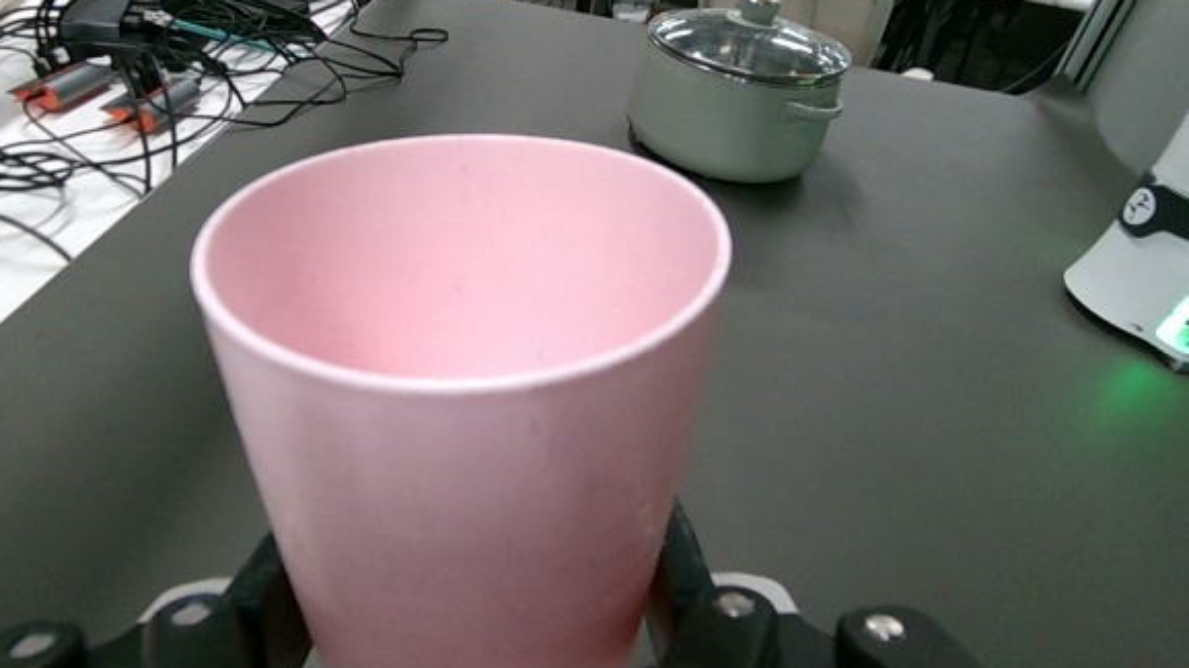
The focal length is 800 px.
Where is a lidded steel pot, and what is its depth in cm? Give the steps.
Position in the image: (741, 93)
Endpoints: (640, 60), (839, 112)
Size in pixels = √((839 − 640)² + (112 − 60)²) = 206 px
True size ≈ 23.1 cm
Depth = focal length × true size ÷ size in pixels = 800 × 23.1 ÷ 206 = 89.7 cm
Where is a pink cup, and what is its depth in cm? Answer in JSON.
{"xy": [465, 420], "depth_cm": 8.4}
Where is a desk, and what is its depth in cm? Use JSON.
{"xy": [943, 381], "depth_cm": 69.2}
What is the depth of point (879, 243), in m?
0.877
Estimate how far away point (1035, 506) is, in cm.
58.5
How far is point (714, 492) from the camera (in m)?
0.555
